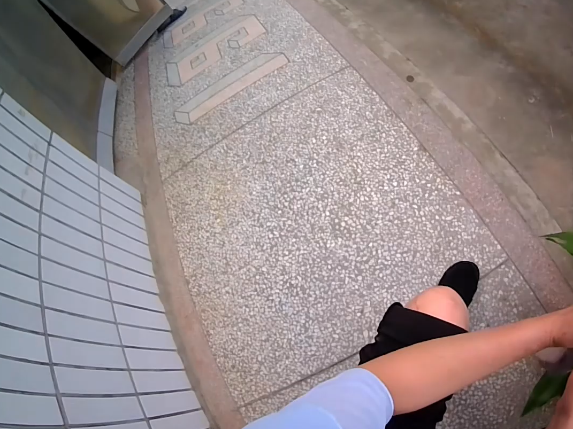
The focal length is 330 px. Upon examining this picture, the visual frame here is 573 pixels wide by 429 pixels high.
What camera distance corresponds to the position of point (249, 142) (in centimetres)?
117.5

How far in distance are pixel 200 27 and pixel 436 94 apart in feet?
4.47

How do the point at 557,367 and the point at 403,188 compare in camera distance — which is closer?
the point at 557,367

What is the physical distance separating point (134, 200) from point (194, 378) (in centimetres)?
67.1

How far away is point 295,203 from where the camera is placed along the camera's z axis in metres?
1.00

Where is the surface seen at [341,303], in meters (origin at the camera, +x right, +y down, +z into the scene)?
(0.142, 0.240, 0.848)

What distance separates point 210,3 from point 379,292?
76.79 inches

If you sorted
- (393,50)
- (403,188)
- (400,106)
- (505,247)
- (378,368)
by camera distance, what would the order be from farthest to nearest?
(393,50) > (400,106) > (403,188) > (505,247) > (378,368)

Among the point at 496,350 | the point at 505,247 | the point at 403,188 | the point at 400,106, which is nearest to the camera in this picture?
the point at 496,350

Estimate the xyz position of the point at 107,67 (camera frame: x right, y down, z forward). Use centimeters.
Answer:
(-117.3, -87.4, 168.5)

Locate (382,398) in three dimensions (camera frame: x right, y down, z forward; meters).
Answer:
(0.085, 0.183, 0.276)

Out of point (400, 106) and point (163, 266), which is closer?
point (400, 106)

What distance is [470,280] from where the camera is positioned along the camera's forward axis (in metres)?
0.69

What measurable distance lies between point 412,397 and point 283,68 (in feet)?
4.19

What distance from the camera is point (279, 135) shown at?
3.710 ft

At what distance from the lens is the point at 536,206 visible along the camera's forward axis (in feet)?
2.37

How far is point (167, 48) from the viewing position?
169.3 cm

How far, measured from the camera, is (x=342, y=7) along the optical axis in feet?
4.37

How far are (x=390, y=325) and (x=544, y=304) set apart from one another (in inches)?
23.11

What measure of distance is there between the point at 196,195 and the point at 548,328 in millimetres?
1124

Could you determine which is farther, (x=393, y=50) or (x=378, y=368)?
(x=393, y=50)

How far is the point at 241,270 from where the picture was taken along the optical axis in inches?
39.16

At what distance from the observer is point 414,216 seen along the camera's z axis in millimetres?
853
